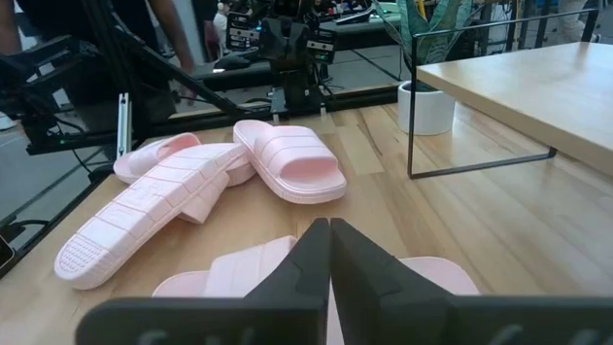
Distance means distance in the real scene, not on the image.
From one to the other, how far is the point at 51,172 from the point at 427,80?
78.6 centimetres

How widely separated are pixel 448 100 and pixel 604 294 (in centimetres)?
34.5

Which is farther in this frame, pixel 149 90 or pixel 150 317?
pixel 149 90

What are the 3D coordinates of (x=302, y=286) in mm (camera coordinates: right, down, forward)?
(-1, 22, 61)

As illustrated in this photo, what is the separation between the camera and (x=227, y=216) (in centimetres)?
40.4

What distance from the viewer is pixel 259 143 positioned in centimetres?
42.4

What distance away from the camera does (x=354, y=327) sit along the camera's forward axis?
0.075 metres

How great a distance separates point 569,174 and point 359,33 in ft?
2.444

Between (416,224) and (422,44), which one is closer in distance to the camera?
(416,224)

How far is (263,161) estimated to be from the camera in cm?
40.7

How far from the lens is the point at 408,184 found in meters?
0.419

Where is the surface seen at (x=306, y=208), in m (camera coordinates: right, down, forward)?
(0.000, 0.045, 0.397)

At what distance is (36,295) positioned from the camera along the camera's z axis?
1.039 feet

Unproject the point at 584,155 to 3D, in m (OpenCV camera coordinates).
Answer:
(0.144, -0.009, 0.164)

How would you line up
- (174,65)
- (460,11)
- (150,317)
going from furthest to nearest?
(174,65)
(460,11)
(150,317)

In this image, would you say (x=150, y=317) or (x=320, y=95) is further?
(x=320, y=95)

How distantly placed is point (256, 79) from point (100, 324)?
1032 millimetres

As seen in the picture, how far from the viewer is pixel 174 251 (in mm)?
353

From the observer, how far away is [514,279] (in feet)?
0.881

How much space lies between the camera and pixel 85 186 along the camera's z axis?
0.538 meters

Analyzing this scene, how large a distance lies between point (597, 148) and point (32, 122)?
0.950 metres

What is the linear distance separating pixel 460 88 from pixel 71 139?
843 mm

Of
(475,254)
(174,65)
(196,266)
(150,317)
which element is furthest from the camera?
(174,65)
